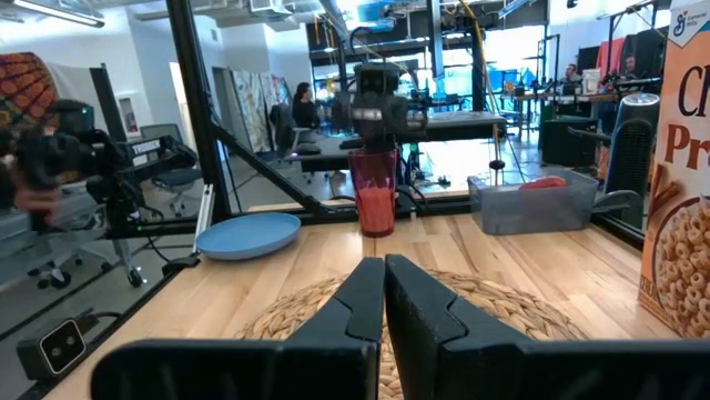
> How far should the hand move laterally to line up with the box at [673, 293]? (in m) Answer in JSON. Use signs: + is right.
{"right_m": 0.293}
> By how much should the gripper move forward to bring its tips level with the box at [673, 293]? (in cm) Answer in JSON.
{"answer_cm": 19.2}
